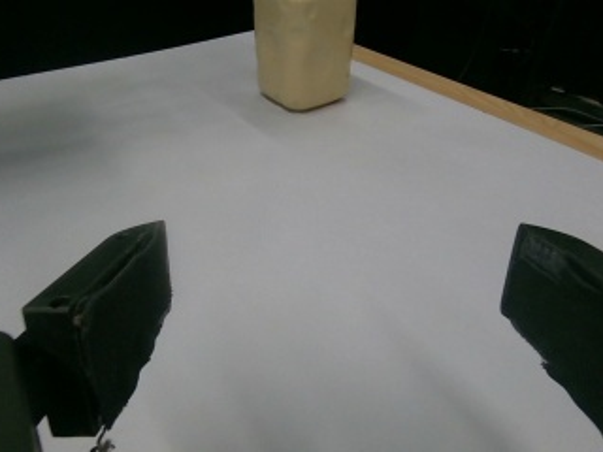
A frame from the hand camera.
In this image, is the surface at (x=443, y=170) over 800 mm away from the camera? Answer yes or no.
No.
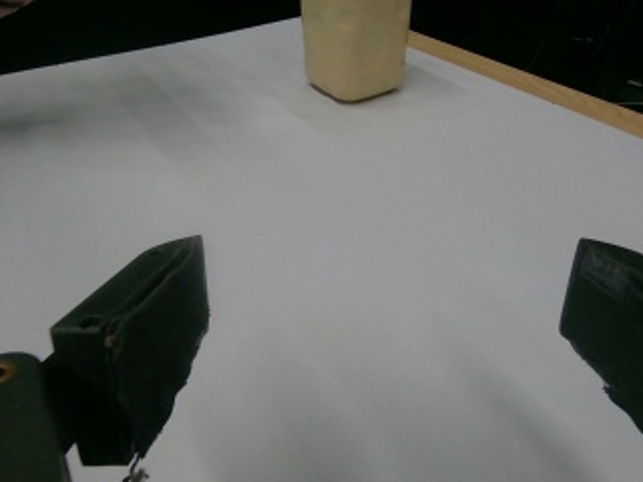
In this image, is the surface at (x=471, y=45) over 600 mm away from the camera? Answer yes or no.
Yes.
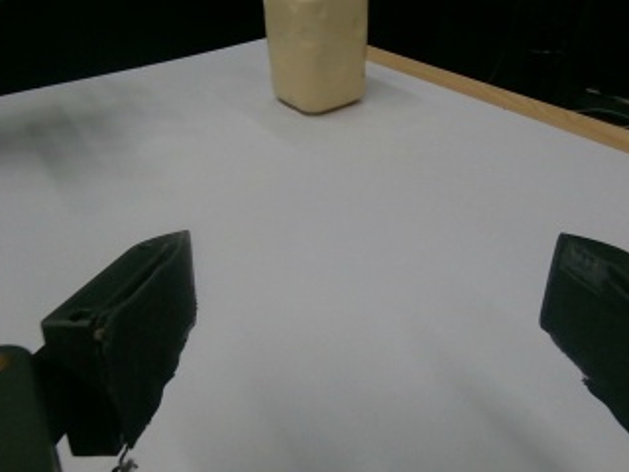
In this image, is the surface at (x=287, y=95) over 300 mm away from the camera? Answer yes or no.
Yes.
